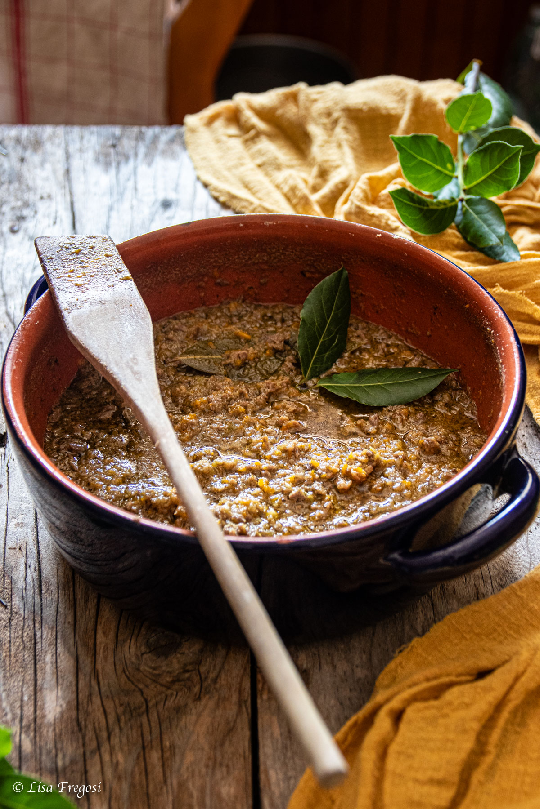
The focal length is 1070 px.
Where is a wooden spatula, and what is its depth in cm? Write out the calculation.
Pixel: (132, 373)
Edges: (64, 239), (335, 781)
Size in pixels = √((335 − 64)² + (781 − 239)²) = 606 px
Actual size ≈ 26.4 cm
Distance = focal length × actual size / size in pixels = 1070 × 26.4 / 606 = 46.6 cm
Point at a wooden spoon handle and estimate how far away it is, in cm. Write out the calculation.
Pixel: (247, 607)
Edges: (146, 404), (338, 782)
Size in pixels = √((338 − 146)² + (782 − 404)²) = 424 px
Actual size ≈ 15.1 cm
Distance = focal length × actual size / size in pixels = 1070 × 15.1 / 424 = 38.1 cm
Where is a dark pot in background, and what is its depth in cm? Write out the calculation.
Pixel: (278, 64)
Edges: (220, 68), (348, 60)
Size in pixels = √((348 − 220)² + (68 − 60)²) = 128 px
Actual size ≈ 15.5 cm
Distance = focal length × actual size / size in pixels = 1070 × 15.5 / 128 = 129.6 cm
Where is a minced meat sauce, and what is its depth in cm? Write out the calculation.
Pixel: (265, 428)
Edges: (48, 421), (482, 434)
Size in pixels = √((482 − 48)² + (434 − 421)²) = 434 px
Actual size ≈ 20.9 cm
Distance = focal length × actual size / size in pixels = 1070 × 20.9 / 434 = 51.5 cm
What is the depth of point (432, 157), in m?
0.642
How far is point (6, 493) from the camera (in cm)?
53.9
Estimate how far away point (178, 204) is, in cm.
72.2
